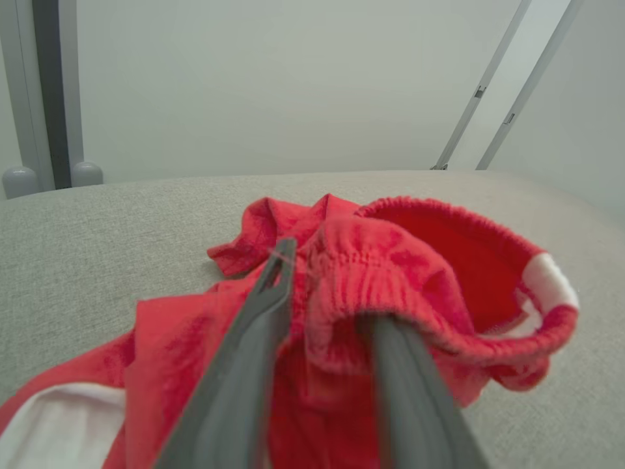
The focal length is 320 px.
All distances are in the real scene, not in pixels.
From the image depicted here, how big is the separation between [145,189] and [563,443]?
33.6 centimetres

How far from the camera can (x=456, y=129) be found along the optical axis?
1.062 m

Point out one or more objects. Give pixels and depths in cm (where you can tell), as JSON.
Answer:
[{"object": "red shorts", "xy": [419, 260]}, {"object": "seat", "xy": [41, 260], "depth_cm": 18.5}]

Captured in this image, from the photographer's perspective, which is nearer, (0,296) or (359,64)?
(0,296)

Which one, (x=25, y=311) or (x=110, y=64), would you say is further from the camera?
(x=110, y=64)

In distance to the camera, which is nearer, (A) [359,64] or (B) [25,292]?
(B) [25,292]

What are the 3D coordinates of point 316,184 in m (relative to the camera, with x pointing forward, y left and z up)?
(0.365, -0.005, 0.058)

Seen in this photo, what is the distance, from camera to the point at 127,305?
0.168m

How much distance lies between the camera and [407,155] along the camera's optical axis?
983mm

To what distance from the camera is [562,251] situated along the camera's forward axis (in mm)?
367

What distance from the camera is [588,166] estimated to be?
0.813 metres

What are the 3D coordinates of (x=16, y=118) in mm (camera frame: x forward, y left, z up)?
(396, 370, 145)

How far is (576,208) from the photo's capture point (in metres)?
0.585

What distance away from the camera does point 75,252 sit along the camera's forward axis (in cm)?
19.3

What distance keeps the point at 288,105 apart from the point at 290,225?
0.529 meters

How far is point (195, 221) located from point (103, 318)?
96 millimetres

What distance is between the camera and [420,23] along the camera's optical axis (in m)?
0.689

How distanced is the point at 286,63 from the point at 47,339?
1.818ft
